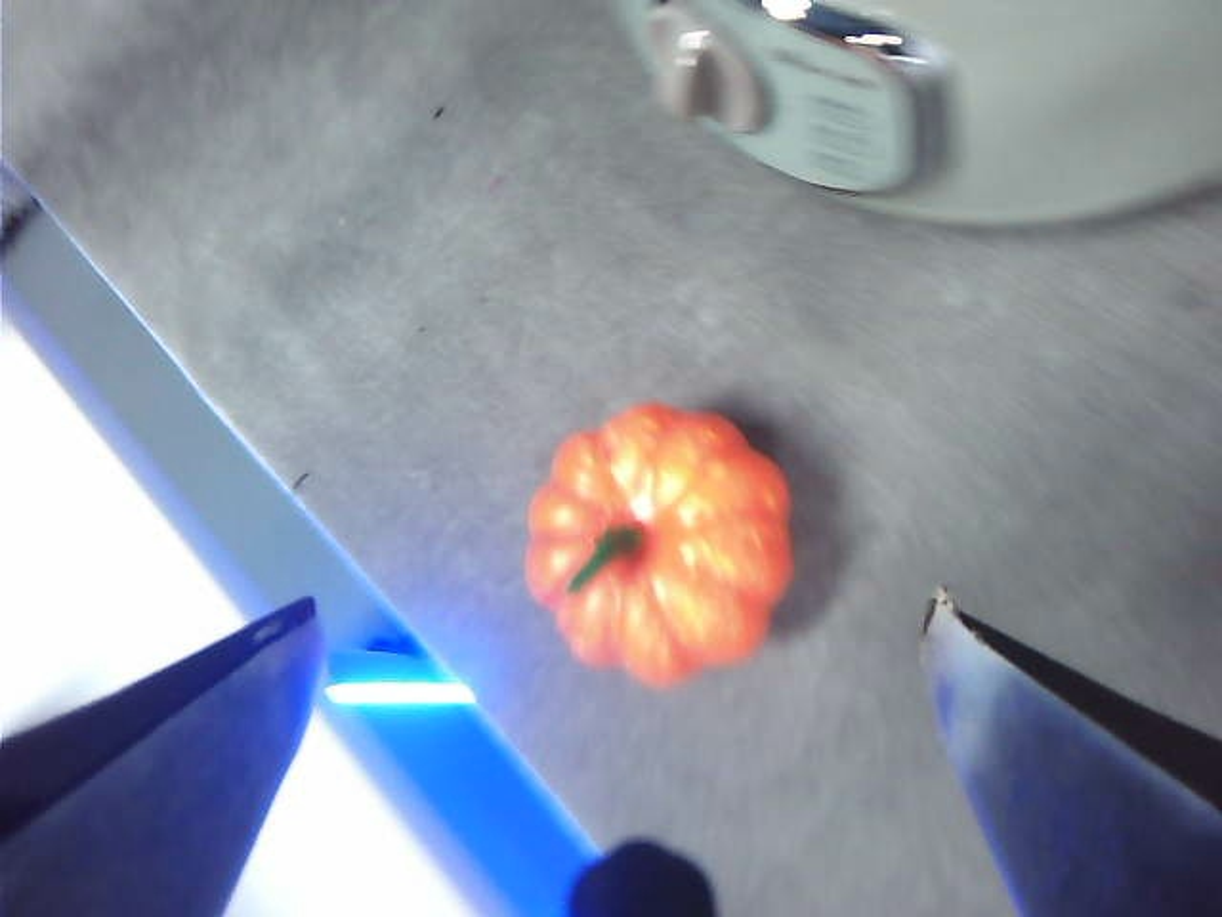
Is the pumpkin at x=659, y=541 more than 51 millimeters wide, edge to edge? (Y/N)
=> Y.
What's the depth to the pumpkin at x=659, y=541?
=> 251 millimeters.
